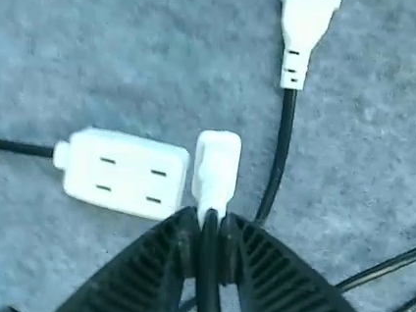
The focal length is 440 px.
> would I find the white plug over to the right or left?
Left.
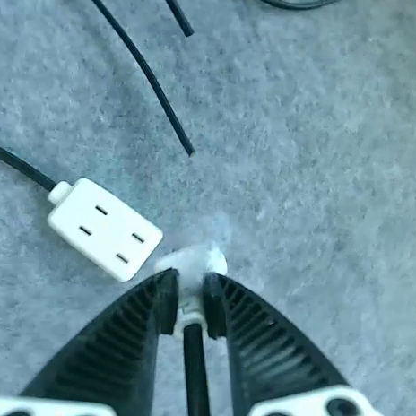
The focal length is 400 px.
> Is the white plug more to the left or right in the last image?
Left.
